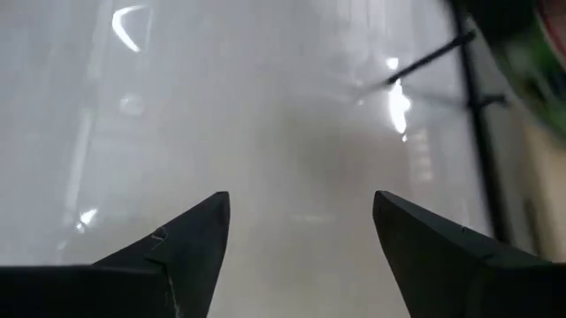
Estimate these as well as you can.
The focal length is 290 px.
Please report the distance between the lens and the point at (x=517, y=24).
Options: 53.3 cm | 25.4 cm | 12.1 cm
25.4 cm
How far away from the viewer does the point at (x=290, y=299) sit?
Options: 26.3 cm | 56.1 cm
26.3 cm
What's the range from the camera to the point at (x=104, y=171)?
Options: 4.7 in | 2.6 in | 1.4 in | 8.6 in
8.6 in
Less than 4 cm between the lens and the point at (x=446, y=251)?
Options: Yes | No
No
